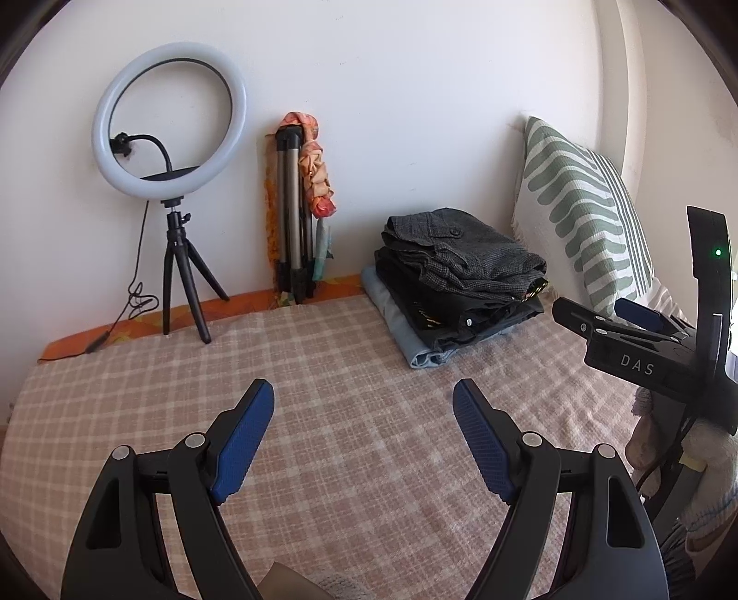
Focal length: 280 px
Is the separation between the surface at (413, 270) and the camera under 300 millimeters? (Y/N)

N

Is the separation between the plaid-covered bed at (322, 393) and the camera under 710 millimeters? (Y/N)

Y

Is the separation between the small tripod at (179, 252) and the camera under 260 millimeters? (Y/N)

N

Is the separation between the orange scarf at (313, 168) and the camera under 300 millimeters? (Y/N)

N

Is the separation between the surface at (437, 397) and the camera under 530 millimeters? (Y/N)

Y

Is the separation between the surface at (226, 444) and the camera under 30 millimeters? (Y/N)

N

